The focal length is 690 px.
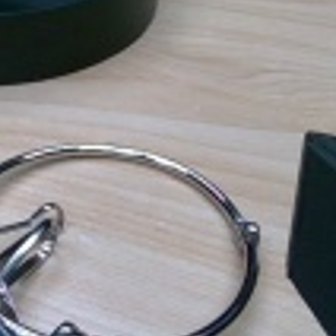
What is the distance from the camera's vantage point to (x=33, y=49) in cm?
24.9

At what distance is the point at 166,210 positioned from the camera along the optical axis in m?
0.212

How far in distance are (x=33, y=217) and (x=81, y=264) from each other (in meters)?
0.019

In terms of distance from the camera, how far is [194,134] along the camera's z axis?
0.242 metres

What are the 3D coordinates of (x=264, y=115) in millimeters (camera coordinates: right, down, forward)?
(33, -19, 254)

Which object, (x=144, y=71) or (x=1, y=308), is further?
(x=144, y=71)

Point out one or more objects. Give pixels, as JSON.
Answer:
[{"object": "key ring", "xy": [134, 245]}]

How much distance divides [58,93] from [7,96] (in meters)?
0.019

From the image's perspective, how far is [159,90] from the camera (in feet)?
0.860

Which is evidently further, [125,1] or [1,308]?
[125,1]

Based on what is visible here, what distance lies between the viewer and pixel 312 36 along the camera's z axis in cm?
30.2

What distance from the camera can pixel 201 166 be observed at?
0.229 meters

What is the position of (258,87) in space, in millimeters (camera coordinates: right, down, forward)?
(33, -31, 269)

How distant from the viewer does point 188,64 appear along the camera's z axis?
277 mm

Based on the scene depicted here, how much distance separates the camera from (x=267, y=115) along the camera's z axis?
25.5 cm

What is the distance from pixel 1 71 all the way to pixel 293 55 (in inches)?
4.65

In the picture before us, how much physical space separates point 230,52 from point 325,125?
0.055 meters
